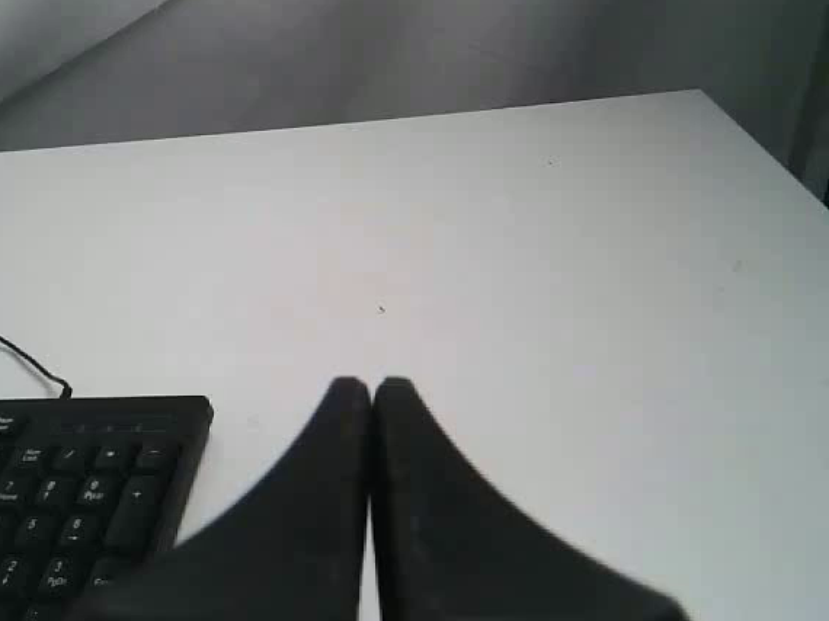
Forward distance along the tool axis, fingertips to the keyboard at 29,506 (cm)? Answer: 15.5 centimetres.
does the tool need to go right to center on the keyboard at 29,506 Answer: No.
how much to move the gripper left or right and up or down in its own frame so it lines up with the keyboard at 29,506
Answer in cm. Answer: Left by 14.2 centimetres, then down by 13.1 centimetres.
